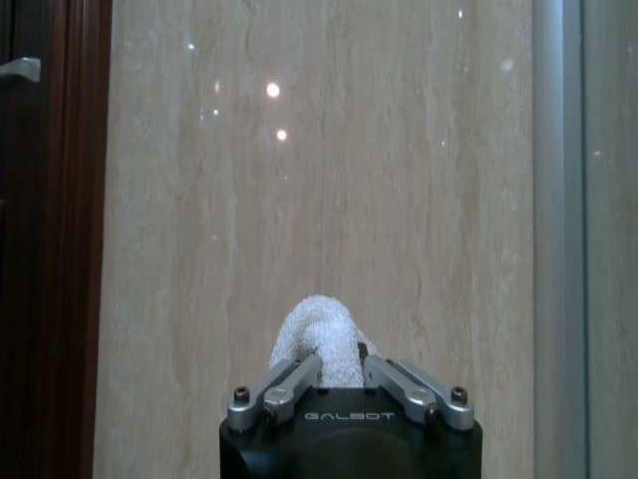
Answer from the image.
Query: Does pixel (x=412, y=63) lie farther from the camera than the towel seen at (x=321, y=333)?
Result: yes
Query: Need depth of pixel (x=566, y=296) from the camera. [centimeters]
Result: 35.7 cm
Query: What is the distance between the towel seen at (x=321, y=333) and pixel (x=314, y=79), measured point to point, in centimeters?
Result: 28.8 cm
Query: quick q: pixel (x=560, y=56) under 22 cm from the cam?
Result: no
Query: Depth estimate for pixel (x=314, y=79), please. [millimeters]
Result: 397 mm
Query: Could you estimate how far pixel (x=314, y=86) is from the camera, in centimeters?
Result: 39.6 cm
